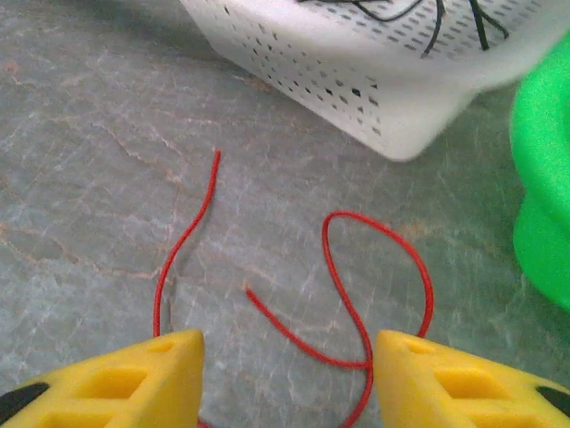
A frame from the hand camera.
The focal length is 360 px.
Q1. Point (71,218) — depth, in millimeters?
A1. Roughly 241 millimeters from the viewpoint.

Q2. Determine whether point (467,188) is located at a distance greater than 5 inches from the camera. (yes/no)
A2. yes

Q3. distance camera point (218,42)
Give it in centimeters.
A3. 26.9 centimeters from the camera.

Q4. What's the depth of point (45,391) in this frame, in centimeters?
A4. The depth is 6.3 centimeters.

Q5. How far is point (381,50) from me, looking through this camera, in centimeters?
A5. Estimated at 13.2 centimeters.

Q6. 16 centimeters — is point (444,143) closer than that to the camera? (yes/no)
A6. no

